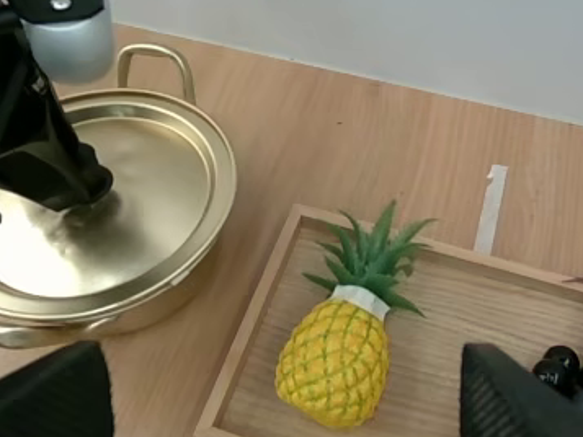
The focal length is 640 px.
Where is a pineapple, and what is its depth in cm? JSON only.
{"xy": [332, 369], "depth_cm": 32.0}
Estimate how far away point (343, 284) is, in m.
0.356
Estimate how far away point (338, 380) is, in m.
0.319
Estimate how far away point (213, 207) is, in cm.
36.5
